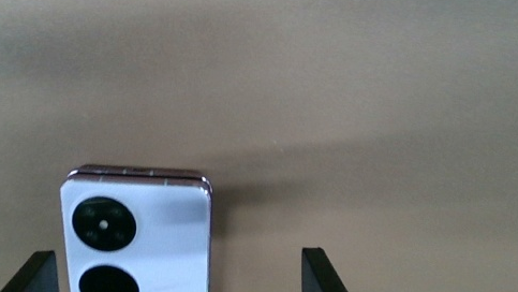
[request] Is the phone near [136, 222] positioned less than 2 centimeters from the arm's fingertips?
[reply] No
